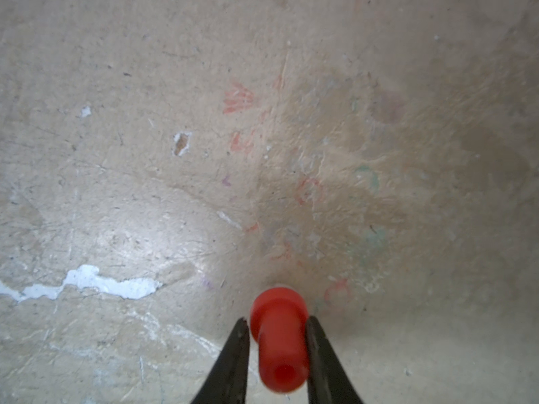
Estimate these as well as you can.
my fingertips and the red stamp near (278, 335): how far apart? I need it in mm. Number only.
14

